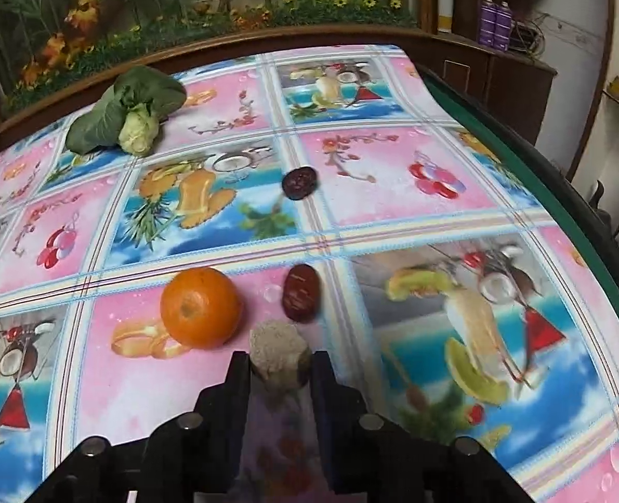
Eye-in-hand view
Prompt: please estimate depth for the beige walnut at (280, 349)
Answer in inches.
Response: Roughly 4.4 inches from the viewpoint.

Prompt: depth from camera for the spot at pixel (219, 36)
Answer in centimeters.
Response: It's 87.1 centimeters away.

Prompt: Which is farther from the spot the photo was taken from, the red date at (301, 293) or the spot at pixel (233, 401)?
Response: The red date at (301, 293) is further away.

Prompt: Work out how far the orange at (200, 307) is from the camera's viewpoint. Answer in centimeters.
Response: Roughly 11.3 centimeters.

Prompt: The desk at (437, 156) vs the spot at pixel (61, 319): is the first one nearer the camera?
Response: no

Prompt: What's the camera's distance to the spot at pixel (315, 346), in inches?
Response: Roughly 5.1 inches.

